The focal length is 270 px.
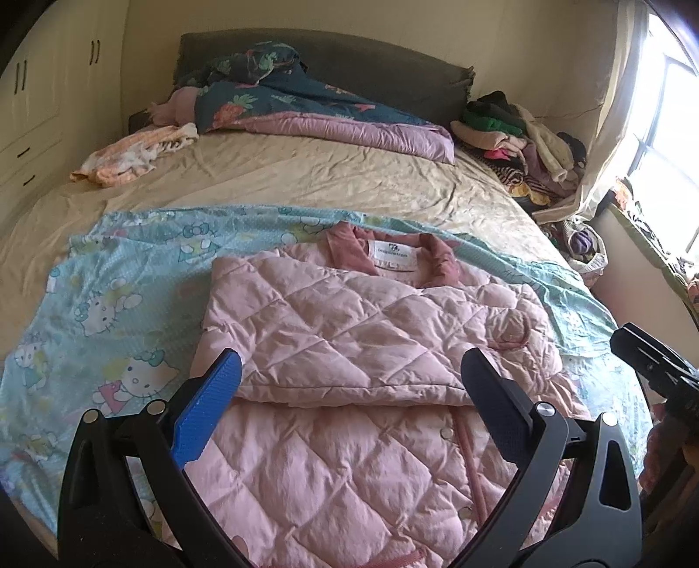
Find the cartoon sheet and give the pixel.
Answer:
(114,306)

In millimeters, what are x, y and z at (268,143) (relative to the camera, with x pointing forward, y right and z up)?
(880, -301, 500)

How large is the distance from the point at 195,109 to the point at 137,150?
43.3 centimetres

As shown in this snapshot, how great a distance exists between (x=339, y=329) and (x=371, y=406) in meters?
0.09

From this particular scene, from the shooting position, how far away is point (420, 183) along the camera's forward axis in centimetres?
83.5

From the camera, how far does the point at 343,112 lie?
3.367 feet

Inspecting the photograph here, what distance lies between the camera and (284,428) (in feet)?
0.72

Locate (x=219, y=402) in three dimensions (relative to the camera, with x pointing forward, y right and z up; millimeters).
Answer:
(87, -50, -48)

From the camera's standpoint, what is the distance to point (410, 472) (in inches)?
7.94

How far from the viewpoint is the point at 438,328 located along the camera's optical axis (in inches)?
11.67

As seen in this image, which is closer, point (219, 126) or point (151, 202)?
point (151, 202)

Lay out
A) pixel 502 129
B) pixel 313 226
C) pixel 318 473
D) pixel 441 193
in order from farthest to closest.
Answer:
pixel 502 129 > pixel 441 193 > pixel 313 226 > pixel 318 473

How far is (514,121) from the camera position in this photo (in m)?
1.30

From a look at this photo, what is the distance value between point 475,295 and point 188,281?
438 mm

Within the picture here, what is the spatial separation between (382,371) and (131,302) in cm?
35.6

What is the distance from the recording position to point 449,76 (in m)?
1.44

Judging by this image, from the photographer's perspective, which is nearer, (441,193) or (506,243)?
(506,243)

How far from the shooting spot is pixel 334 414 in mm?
239
